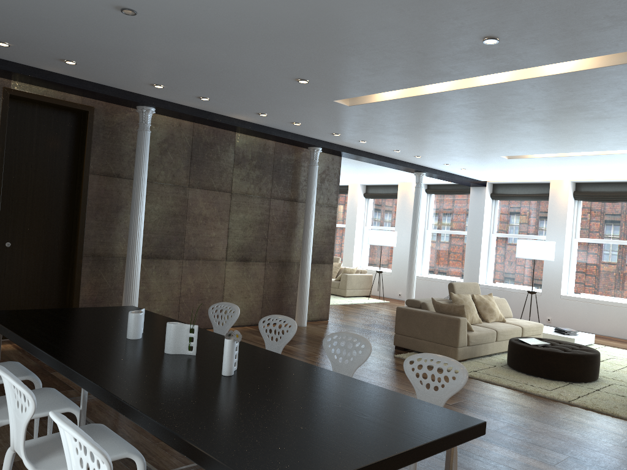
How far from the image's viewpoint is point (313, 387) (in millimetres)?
2687

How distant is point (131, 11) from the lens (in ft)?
12.9

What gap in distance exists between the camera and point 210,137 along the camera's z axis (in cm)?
770

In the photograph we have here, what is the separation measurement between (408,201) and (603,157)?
6019mm

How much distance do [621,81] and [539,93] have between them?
0.72 metres

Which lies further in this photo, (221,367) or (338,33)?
(338,33)

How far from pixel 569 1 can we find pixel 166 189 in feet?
17.7

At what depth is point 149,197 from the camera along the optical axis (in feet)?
23.3

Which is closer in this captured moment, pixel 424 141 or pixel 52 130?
pixel 52 130

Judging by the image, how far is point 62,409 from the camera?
114 inches

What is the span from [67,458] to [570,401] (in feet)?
16.6

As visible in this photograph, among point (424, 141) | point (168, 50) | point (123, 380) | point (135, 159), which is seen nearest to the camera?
point (123, 380)

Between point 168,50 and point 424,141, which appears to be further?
point 424,141

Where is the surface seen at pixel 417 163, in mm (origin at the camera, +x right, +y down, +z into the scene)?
(1961, -1359, 10257)

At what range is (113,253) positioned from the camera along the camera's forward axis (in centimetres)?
681

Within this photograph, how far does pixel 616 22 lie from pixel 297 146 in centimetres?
576

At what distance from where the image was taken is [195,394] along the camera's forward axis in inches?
95.6

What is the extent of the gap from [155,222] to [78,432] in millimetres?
5743

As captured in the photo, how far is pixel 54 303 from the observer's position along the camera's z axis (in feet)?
21.6

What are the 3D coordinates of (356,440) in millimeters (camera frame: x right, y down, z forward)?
(162, 769, 2033)

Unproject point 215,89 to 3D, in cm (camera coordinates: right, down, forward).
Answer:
(-108, -160, 599)

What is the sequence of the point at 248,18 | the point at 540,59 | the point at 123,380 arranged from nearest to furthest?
the point at 123,380 → the point at 248,18 → the point at 540,59

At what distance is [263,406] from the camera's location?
7.66ft
